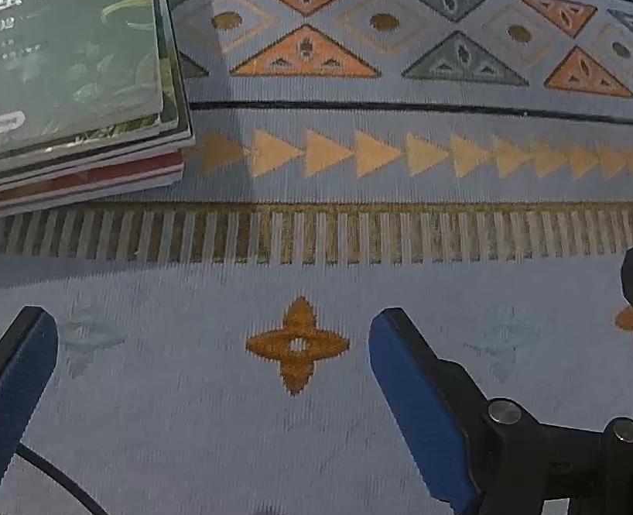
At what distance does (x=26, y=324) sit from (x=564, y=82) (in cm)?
31.9

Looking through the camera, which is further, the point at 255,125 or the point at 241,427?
the point at 255,125

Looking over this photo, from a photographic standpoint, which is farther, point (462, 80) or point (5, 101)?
point (462, 80)

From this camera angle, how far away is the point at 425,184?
0.785ft

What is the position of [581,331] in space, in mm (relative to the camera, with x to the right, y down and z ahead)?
(143, 43, 224)

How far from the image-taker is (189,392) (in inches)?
7.86

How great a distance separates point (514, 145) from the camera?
252 mm

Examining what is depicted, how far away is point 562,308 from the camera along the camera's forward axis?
8.93 inches

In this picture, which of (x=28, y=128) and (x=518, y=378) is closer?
(x=28, y=128)

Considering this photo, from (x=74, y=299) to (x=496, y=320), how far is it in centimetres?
20.3

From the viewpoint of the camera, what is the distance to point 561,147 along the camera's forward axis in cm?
25.5

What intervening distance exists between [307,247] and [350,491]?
0.377 feet

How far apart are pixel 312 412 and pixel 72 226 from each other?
146mm

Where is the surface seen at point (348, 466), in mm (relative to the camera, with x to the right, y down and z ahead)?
(18, 92, 197)

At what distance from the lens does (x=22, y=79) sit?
17.2 cm

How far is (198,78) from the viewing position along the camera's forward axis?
246 mm

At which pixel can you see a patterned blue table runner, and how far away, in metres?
[369,257], 0.226 metres

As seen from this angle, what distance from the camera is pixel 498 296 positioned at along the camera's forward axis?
22.6 centimetres
